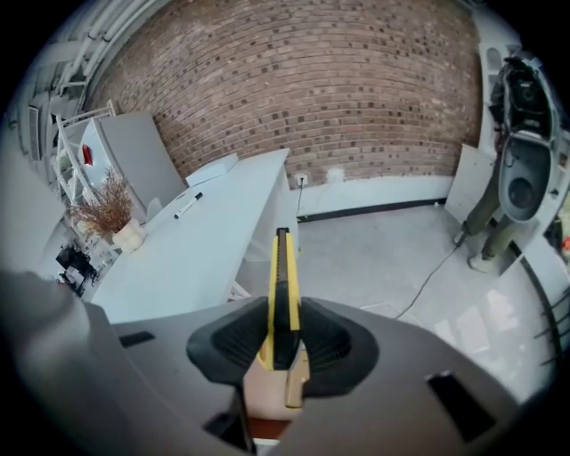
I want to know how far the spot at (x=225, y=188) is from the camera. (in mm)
453 millimetres
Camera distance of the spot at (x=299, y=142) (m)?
0.931 metres
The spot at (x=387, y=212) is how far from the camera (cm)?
123.3 centimetres
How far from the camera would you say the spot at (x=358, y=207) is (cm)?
125.4 centimetres
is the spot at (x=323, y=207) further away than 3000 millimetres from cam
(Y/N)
N
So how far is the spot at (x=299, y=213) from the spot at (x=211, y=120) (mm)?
1135 millimetres
